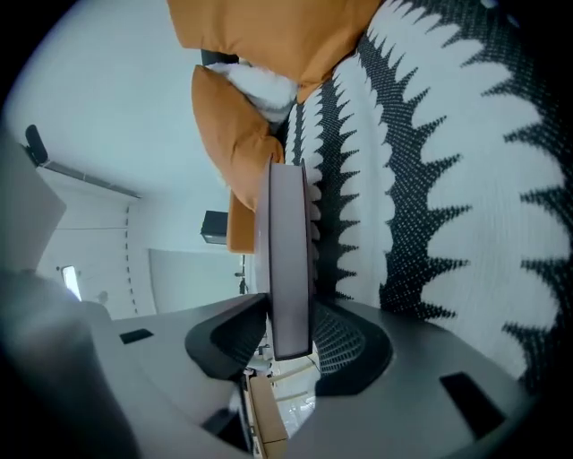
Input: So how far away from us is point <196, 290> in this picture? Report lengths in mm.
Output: Somewhere near 2329mm.
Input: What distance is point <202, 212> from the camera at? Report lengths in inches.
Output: 87in from the camera.
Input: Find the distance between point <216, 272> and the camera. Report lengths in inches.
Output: Around 97in.
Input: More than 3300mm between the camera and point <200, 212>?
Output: No.
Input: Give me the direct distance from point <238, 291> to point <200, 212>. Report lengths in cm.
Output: It comes to 177cm.
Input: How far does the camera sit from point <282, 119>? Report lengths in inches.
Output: About 10in.
